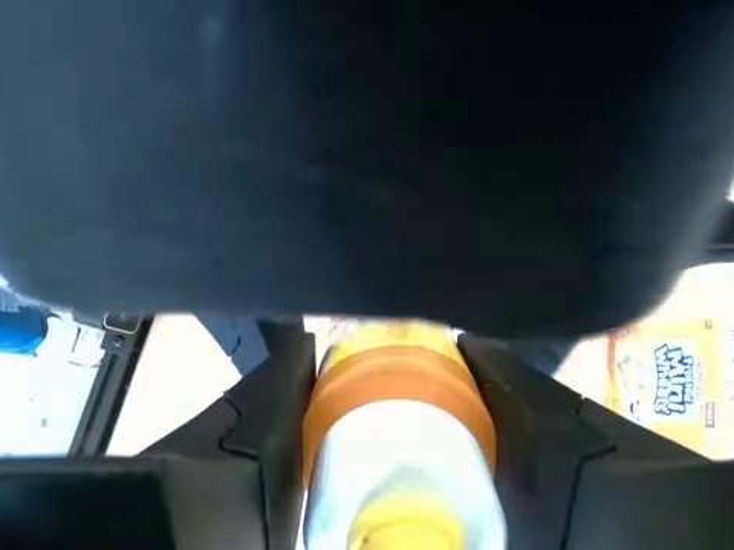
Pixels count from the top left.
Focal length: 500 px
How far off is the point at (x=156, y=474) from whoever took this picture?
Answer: 0.03m
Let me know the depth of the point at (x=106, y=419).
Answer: 0.37m
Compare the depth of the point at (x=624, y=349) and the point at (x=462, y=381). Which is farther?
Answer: the point at (x=624, y=349)
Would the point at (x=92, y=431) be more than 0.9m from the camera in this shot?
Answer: no
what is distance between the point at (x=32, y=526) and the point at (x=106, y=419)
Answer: 0.39m
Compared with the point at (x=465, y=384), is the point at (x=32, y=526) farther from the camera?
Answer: no
